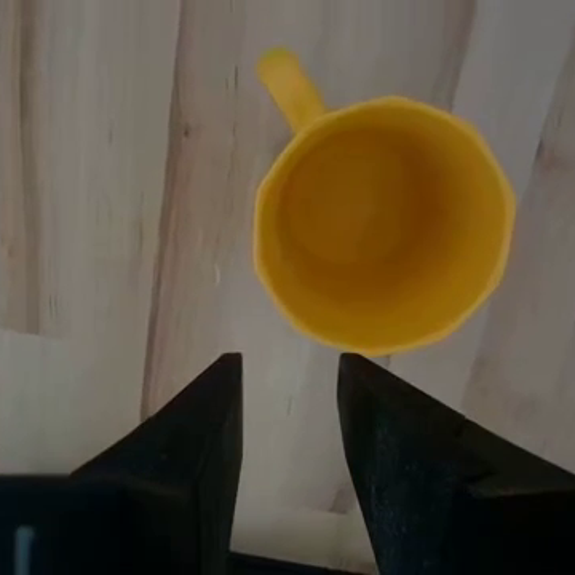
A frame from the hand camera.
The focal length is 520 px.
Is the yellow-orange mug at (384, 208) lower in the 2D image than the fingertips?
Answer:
No.
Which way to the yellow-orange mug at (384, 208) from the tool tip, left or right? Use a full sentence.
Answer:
The lateral correction needed for the yellow-orange mug at (384, 208) is to the right.
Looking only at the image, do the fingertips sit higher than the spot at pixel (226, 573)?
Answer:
Yes.
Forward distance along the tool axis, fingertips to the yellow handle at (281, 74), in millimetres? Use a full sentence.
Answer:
Along the tool axis, the yellow handle at (281, 74) sits beyond the tool tip by 102 mm.
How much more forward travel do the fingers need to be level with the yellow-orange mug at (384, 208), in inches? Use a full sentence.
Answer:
The yellow-orange mug at (384, 208) lies ahead of the gripper tips, along the gripper axis, by 7 in.
